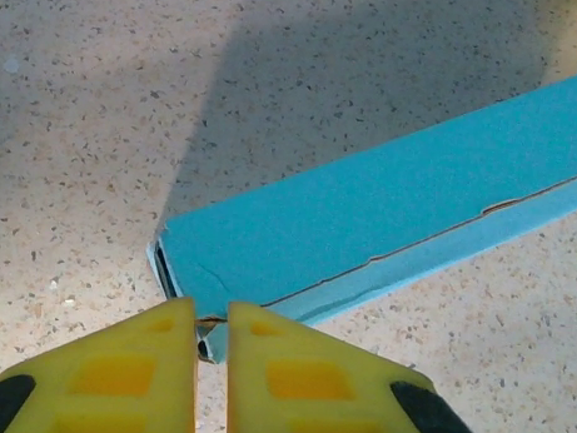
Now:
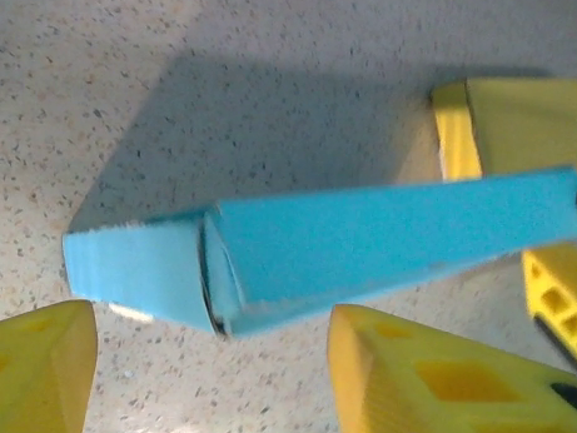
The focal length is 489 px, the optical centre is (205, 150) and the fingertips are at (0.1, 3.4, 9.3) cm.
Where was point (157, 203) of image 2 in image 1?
[234, 168]
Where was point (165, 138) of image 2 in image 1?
[230, 101]
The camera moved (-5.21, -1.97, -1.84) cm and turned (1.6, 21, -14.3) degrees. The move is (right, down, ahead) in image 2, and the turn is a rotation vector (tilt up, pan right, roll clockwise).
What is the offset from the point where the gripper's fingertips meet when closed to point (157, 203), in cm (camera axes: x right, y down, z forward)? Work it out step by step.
In image 1: (234, 168)
Lens distortion: small
With the camera's turn undone = (234, 168) rotated by (-1.6, -21, 14.3) degrees = (44, 167)
Shift in x = 44 - 157 = -113 px
Pixels from centre = 44 - 205 = -161 px
Depth = (focal length × move right - pixels from centre × move ahead) / shift = (489 × (-5.21) - (-161) × (-1.84)) / (-113) = (-2547.69 - 296.24) / (-113) = -2843.93 / (-113) = 25.2 cm
Right of the camera = (x - centre x) × depth / focal length = (157 - 205) × 25.2 / 489 = -2.5 cm
Down from the camera = (y - centre y) × depth / focal length = (203 - 150) × 25.2 / 489 = 2.7 cm
From the fingertips = (right, down, depth) - fingertips = (-2.5, 2.7, 25.2) - (0.1, 3.4, 9.3) = (-2.6, -0.7, 15.9) cm
Between the fingers? no
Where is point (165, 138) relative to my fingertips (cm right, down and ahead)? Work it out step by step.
In image 1: (230, 101)
Lens distortion: small
With the camera's turn undone = (230, 101) rotated by (-1.6, -21, 14.3) degrees = (58, 98)
Shift in x = 58 - 165 = -107 px
Pixels from centre = 58 - 205 = -147 px
Depth = (focal length × move right - pixels from centre × move ahead) / shift = (489 × (-5.21) - (-147) × (-1.84)) / (-107) = (-2547.69 - 270.48) / (-107) = -2818.17 / (-107) = 26.3 cm
Right of the camera = (x - centre x) × depth / focal length = (165 - 205) × 26.3 / 489 = -2.2 cm
Down from the camera = (y - centre y) × depth / focal length = (138 - 150) × 26.3 / 489 = -0.6 cm
From the fingertips = (right, down, depth) - fingertips = (-2.2, -0.6, 26.3) - (0.1, 3.4, 9.3) = (-2.3, -4.0, 17.0) cm
Between the fingers? no
